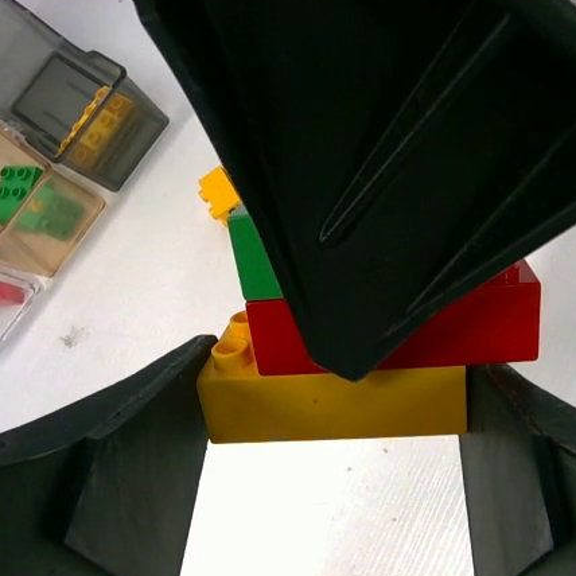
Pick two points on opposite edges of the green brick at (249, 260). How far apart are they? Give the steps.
True size ≈ 1.9 cm
Edge pixels: (231, 212), (264, 299)
Size in pixels = √((264 - 231)² + (299 - 212)²) = 93 px
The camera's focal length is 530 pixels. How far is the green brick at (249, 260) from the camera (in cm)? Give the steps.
Depth = focal length × true size / size in pixels = 530 × 1.9 / 93 = 10.8 cm
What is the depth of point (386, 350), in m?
0.103
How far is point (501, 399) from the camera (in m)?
0.099
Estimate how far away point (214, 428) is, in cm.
12.8
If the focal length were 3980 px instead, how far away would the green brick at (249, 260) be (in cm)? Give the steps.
Depth = focal length × true size / size in pixels = 3980 × 1.9 / 93 = 81.3 cm
